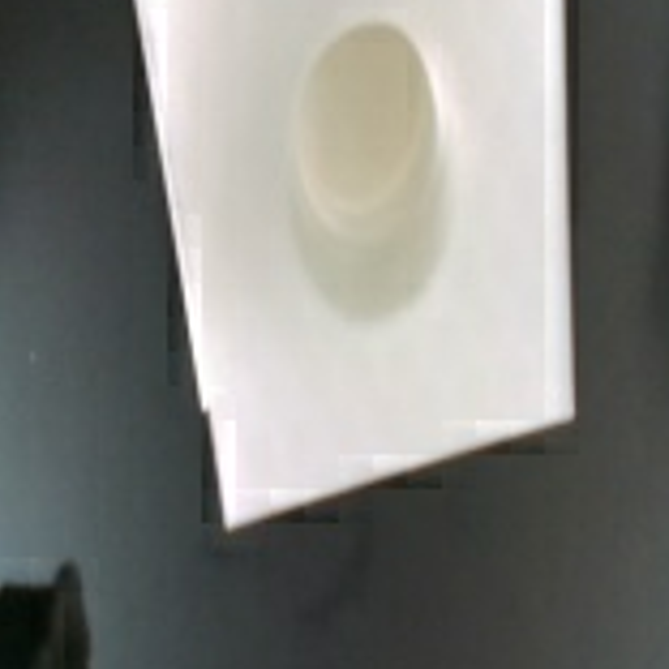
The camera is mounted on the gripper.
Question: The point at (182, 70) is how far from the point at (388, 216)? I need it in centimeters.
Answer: 3.9

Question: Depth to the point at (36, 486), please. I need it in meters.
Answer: 0.178

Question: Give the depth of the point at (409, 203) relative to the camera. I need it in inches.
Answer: 4.4

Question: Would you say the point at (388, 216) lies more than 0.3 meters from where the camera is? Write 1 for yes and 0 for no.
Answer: 0

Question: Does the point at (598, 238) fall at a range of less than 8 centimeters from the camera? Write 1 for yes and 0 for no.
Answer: 0

